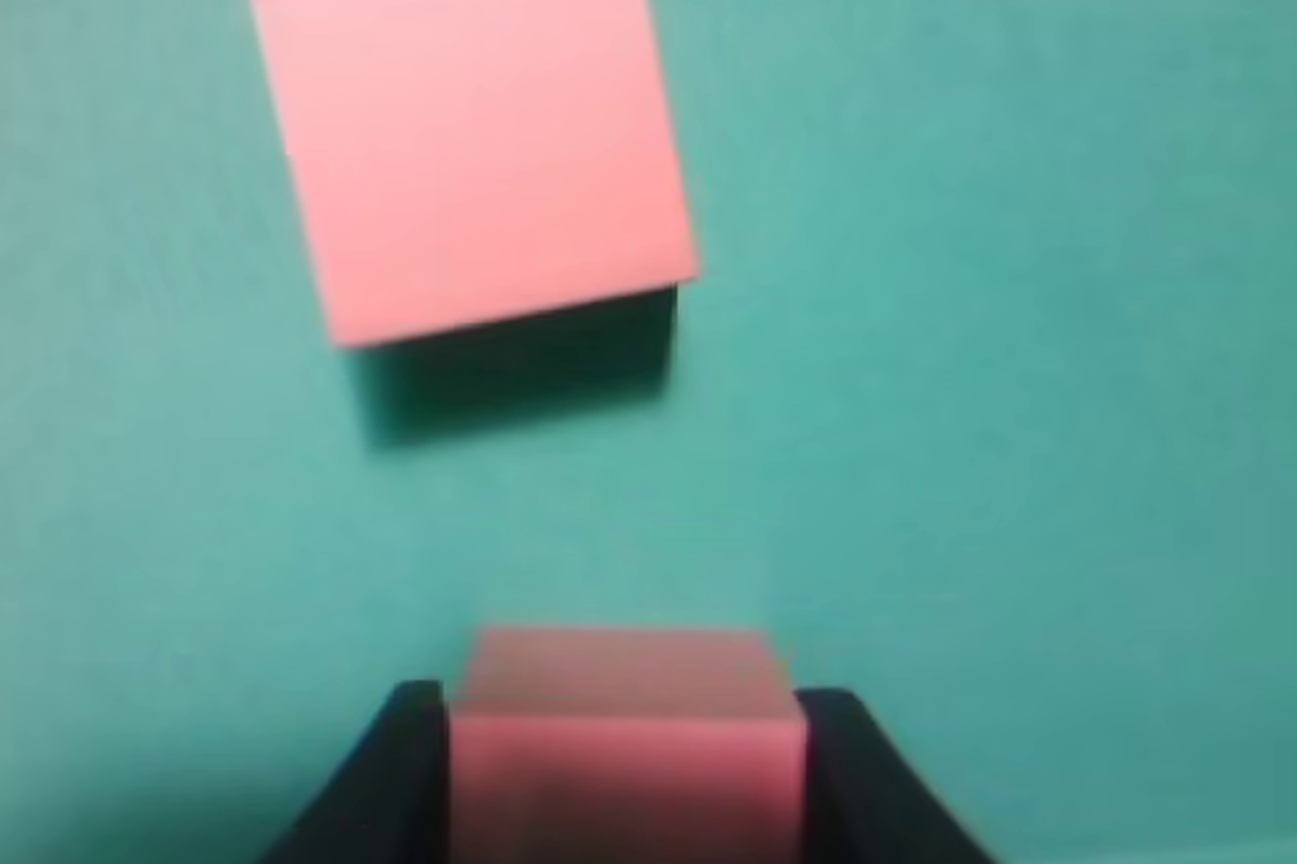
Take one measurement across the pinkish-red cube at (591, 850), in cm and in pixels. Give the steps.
Physical size ≈ 2.8 cm
Opposite edges: (451, 846), (797, 857)
Size in the image = √((797 − 451)² + (857 − 846)²) = 346 px
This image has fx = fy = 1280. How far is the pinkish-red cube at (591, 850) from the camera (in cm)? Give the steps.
Depth = focal length × physical size / size in the image = 1280 × 2.8 / 346 = 10.4 cm
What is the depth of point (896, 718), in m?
0.133
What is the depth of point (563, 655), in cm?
12.3
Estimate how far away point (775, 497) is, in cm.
13.1
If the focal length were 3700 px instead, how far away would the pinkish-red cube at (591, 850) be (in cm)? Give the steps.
Depth = focal length × physical size / size in the image = 3700 × 2.8 / 346 = 29.9 cm
